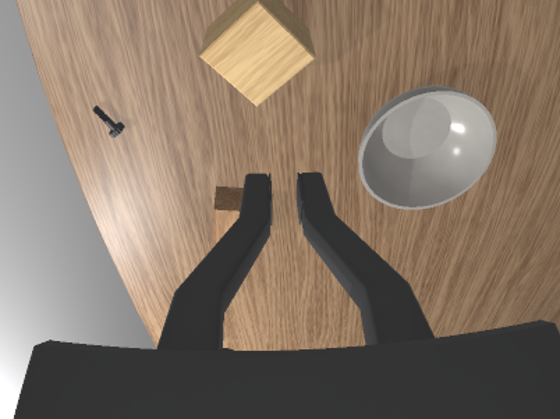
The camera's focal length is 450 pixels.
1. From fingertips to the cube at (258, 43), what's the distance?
I'd put it at 128 mm.
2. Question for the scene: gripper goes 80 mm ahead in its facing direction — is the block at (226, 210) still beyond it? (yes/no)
yes
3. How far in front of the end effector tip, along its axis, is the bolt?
Estimated 171 mm.
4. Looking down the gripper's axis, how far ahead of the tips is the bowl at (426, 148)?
Approx. 171 mm.
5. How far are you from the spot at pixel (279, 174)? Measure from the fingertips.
Something like 229 mm.
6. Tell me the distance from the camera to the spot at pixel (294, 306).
I'd say 513 mm.
